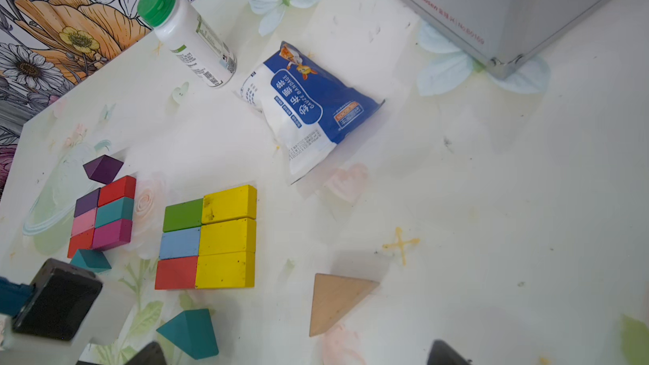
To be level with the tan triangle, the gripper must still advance 8 centimetres.
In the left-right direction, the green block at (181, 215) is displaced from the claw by 13 centimetres to the left.
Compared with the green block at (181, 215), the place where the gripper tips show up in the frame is lower.
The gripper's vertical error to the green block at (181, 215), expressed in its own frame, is 6 centimetres down.
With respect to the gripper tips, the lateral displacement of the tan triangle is 3 centimetres to the right.
